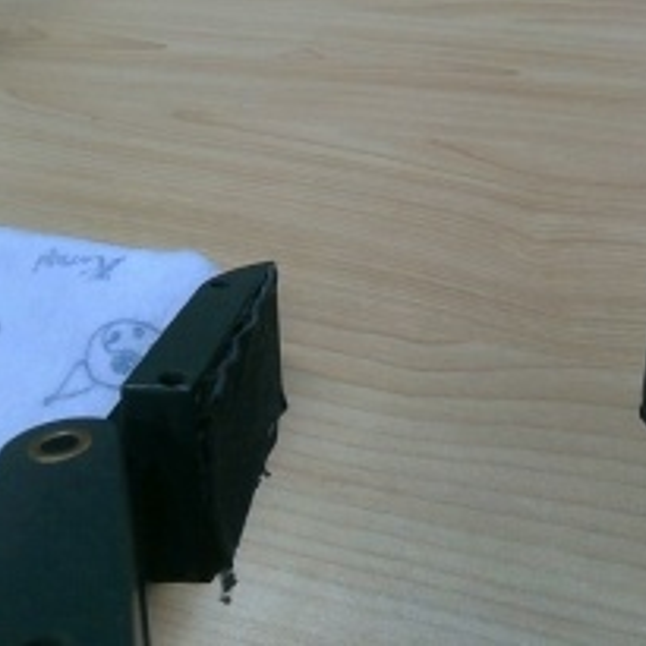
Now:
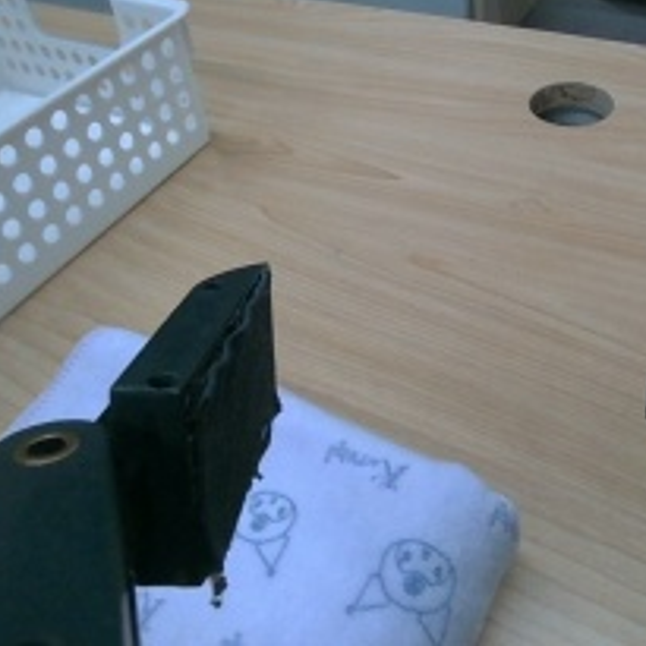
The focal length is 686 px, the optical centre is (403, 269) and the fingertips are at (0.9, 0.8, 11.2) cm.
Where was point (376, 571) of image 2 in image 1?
[82, 359]
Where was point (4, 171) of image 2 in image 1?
out of view
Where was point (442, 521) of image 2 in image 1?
[159, 299]
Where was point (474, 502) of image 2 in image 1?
[198, 277]
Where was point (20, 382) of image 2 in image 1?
out of view
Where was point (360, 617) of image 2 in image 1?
[61, 404]
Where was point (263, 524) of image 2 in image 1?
out of view
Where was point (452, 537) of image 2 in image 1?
[170, 313]
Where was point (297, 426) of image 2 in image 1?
[4, 248]
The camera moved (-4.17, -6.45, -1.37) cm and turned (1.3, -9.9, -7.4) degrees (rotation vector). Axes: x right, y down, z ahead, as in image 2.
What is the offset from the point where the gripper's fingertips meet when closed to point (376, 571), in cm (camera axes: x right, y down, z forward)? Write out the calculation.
Match in image 1: (82, 359)
Lens distortion: small
With the camera's turn undone = (82, 359) rotated by (-1.3, 9.9, 7.4) degrees = (207, 336)
Parallax in y = 336 - 571 = -235 px
Pixels from centre = 336 - 269 = 67 px
Depth = (focal length × move down - pixels from centre × move ahead) / parallax = (686 × (-6.45) - 67 × (-1.37)) / (-235) = (-4424.7 - (-91.79)) / (-235) = -4332.91 / (-235) = 18.4 cm
Right of the camera = (x - centre x) × depth / focal length = (376 - 403) × 18.4 / 686 = -0.7 cm
Down from the camera = (y - centre y) × depth / focal length = (571 - 269) × 18.4 / 686 = 8.1 cm
From the fingertips = (right, down, depth) - fingertips = (-0.7, 8.1, 18.4) - (0.9, 0.8, 11.2) = (-1.6, 7.3, 7.2) cm
If I closed now, would that point be between the fingertips? no
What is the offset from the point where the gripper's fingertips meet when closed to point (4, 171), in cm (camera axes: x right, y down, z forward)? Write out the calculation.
Match in image 1: out of view, so can't triangulate
Depth by eye ≈ 29.4 cm
Right of the camera = (x - centre x) × depth / focal length = (4 - 403) × 29.4 / 686 = -17.1 cm
Down from the camera = (y - centre y) × depth / focal length = (171 - 269) × 29.4 / 686 = -4.2 cm
From the fingertips = (right, down, depth) - fingertips = (-17.1, -4.2, 29.4) - (0.9, 0.8, 11.2) = (-18.0, -5.0, 18.2) cm
If I closed now, would that point be between the fingertips? no
